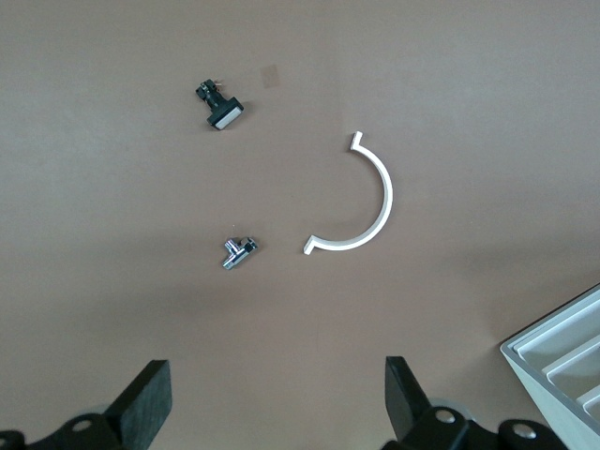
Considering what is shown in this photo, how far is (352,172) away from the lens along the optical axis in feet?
1.79

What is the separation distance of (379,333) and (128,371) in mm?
420

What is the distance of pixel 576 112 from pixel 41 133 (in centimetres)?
78.7

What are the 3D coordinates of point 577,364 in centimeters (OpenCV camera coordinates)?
(38.3, 18.9, 50.4)

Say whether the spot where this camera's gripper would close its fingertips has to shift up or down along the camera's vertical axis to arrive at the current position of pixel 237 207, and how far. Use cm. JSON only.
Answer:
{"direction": "up", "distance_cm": 9.5}

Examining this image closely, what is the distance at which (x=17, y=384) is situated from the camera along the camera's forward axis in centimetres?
60.1

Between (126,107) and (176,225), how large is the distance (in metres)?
0.18

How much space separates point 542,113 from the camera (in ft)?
1.75

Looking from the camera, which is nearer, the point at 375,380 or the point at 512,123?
the point at 512,123

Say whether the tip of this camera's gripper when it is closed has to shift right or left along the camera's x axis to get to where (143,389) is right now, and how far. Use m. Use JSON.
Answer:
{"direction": "left", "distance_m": 0.045}

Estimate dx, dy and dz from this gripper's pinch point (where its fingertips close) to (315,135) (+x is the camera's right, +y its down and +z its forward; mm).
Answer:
(29, -200, 369)

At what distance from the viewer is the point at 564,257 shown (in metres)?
0.57

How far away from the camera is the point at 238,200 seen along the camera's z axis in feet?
1.80

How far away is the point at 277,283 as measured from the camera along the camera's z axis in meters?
0.58

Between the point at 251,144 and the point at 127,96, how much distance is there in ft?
0.62

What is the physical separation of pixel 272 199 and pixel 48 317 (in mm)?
411

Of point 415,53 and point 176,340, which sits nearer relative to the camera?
point 415,53

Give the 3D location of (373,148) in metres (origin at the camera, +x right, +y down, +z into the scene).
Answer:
(0.105, -0.119, 0.539)

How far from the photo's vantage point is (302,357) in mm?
602

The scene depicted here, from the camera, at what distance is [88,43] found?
19.88 inches

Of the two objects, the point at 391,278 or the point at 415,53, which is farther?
the point at 391,278

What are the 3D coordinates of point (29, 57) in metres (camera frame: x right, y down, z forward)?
(-0.384, -0.241, 0.507)

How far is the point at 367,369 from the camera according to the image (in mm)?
608

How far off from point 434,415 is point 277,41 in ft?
1.70

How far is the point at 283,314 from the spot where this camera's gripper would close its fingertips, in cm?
42.9
